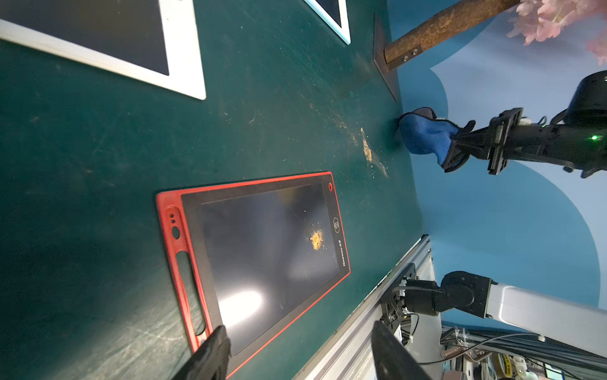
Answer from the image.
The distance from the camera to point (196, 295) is 159 mm.
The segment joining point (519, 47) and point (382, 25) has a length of 310 mm.
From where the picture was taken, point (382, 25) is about 545 mm away.
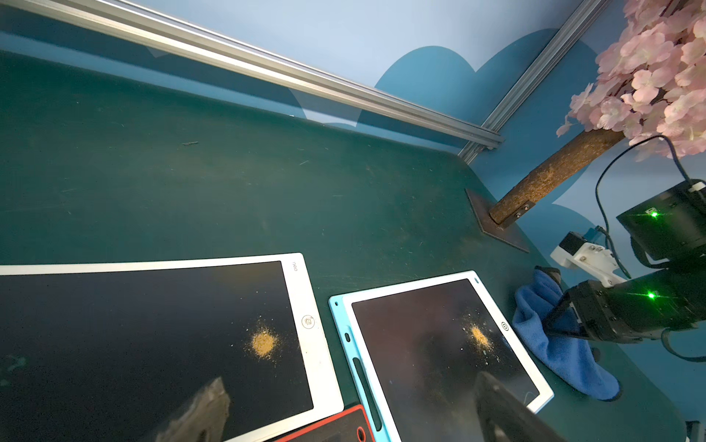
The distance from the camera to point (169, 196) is 253 mm.
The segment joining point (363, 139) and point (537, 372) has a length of 466 mm.
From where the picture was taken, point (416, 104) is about 512 mm away.
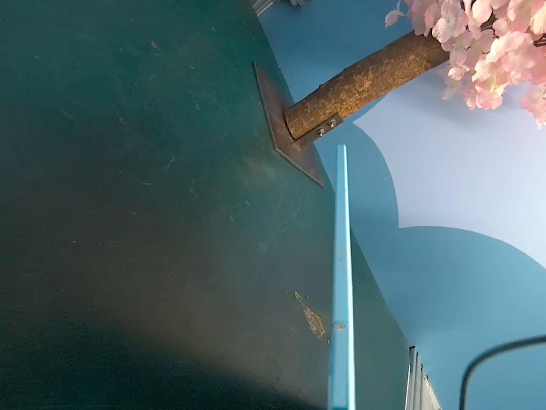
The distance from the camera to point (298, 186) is 469 mm.
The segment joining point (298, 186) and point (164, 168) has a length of 229 mm.
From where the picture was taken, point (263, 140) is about 435 mm away.
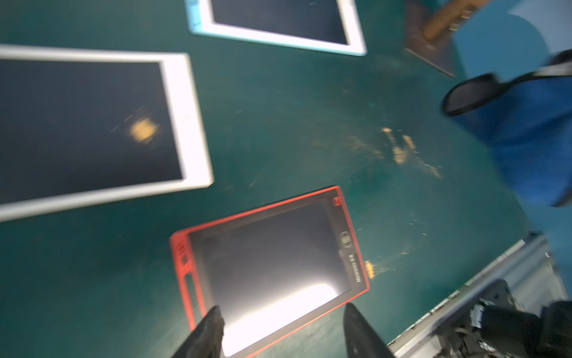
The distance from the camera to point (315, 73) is 313 mm.
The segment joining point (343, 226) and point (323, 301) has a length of 95 mm.
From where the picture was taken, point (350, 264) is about 276 mm away.
